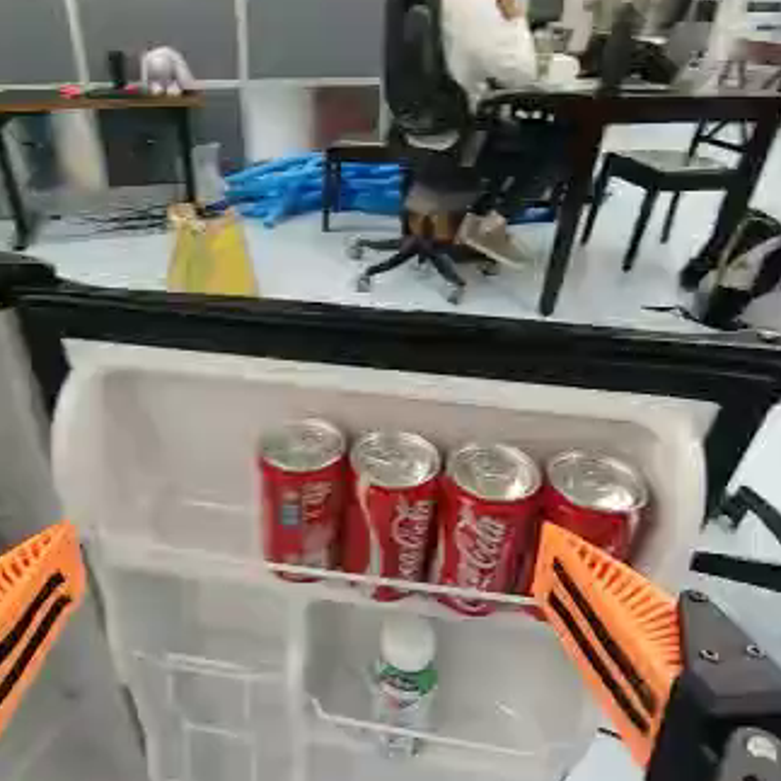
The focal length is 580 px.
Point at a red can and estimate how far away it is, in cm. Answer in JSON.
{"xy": [301, 455], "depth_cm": 35.1}
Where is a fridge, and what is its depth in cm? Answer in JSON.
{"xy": [199, 697], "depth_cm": 49.5}
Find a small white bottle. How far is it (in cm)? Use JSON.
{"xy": [405, 680], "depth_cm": 43.6}
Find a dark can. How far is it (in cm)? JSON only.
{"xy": [598, 496], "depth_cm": 32.0}
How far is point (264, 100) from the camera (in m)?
3.428
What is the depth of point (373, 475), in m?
0.336
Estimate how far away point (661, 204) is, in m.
3.437
